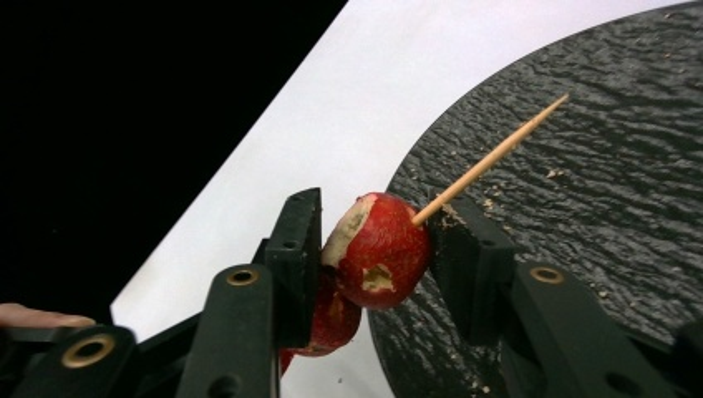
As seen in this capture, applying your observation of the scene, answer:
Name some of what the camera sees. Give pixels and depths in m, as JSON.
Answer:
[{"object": "top fruit", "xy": [377, 249], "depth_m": 0.090}]

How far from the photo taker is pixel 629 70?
159 millimetres

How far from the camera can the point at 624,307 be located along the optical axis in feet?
0.395

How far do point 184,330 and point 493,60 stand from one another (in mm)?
252

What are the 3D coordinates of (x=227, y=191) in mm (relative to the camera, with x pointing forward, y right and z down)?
(410, -139, -10)

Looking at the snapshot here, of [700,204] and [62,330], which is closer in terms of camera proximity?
[700,204]

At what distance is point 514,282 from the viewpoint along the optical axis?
7.0cm

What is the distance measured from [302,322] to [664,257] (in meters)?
0.126

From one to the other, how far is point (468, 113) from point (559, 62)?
0.162 ft

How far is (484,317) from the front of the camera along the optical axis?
75 mm

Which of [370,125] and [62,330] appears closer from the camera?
[62,330]

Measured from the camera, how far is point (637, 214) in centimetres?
13.3

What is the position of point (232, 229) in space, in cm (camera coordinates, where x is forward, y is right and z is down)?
(35.1, -11.4, 2.9)

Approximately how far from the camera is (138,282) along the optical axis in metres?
0.429

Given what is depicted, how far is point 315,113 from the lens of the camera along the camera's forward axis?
1.236ft

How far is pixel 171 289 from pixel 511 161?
0.337m

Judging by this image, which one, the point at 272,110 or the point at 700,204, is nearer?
the point at 700,204

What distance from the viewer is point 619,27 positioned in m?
0.167
